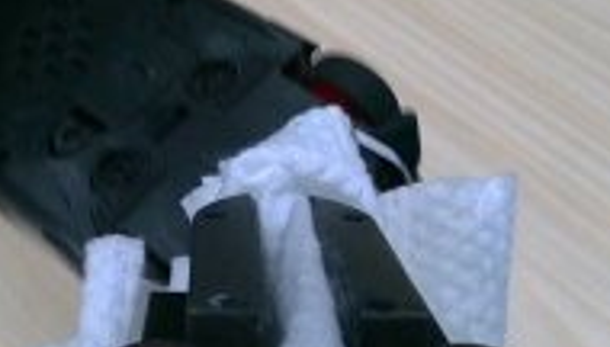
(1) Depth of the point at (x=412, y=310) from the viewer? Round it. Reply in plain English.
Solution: The distance from the camera to the point at (x=412, y=310) is 0.08 meters.
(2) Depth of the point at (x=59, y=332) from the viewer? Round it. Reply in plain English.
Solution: The distance from the camera to the point at (x=59, y=332) is 0.14 meters.
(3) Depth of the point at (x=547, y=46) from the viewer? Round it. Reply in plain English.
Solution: The distance from the camera to the point at (x=547, y=46) is 0.21 meters.
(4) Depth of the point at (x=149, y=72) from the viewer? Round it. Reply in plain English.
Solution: The distance from the camera to the point at (x=149, y=72) is 0.15 meters.
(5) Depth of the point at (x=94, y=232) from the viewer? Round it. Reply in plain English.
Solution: The distance from the camera to the point at (x=94, y=232) is 0.11 meters.
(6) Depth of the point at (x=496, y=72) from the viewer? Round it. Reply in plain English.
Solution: The distance from the camera to the point at (x=496, y=72) is 0.21 meters.
